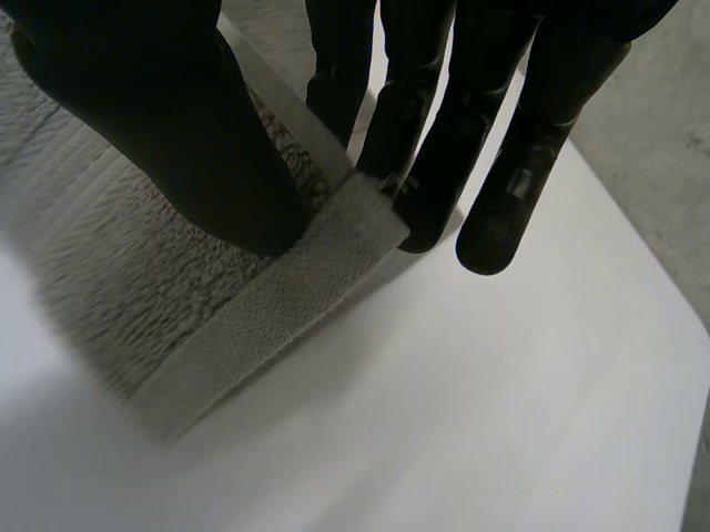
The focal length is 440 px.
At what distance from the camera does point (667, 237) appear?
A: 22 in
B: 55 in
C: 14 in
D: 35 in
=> A
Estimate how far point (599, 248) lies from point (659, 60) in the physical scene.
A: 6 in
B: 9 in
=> B
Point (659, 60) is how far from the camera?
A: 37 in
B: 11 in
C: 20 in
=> C
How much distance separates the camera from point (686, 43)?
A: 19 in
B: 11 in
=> A
